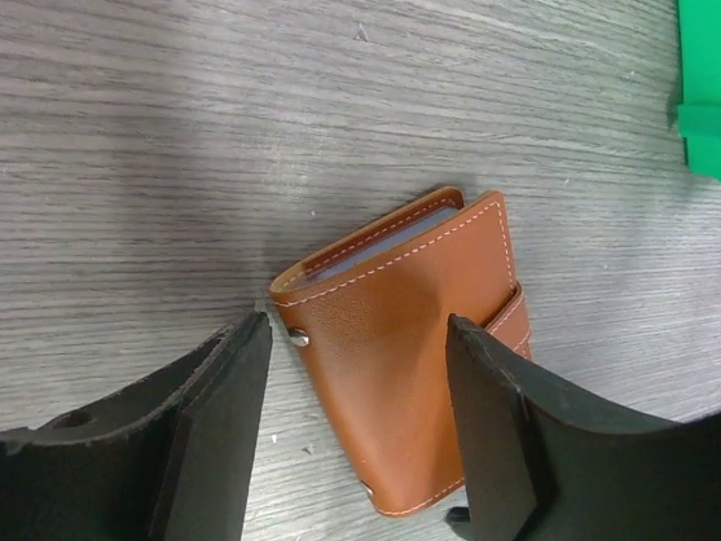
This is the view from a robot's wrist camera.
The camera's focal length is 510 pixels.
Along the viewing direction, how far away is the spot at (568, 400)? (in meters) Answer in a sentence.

The photo places the spot at (568, 400) at a depth of 0.083 meters.

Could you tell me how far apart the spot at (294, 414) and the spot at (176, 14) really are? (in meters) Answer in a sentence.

The real-world distance between the spot at (294, 414) and the spot at (176, 14) is approximately 0.124 meters.

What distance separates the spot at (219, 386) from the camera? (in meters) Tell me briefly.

The depth of the spot at (219, 386) is 0.097 meters.

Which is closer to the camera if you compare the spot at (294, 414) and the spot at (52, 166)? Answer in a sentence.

Between the spot at (294, 414) and the spot at (52, 166), the one closer to the camera is the spot at (52, 166).

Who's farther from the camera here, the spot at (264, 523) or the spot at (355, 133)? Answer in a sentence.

From the camera's viewpoint, the farther of the spot at (264, 523) and the spot at (355, 133) is the spot at (264, 523).

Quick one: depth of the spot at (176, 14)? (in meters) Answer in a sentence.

The spot at (176, 14) has a depth from the camera of 0.119 meters.

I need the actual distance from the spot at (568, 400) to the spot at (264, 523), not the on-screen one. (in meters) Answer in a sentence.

The straight-line distance between the spot at (568, 400) and the spot at (264, 523) is 0.140 meters.

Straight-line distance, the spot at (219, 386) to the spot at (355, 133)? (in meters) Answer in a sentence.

The real-world distance between the spot at (219, 386) and the spot at (355, 133) is approximately 0.085 meters.

